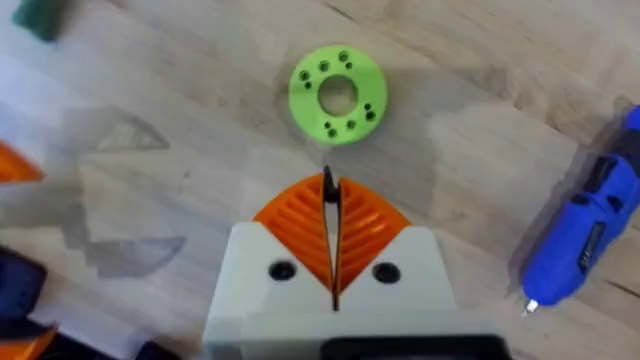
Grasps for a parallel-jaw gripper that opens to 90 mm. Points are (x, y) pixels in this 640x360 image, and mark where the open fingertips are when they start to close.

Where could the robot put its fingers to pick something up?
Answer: [[320, 148], [342, 99]]

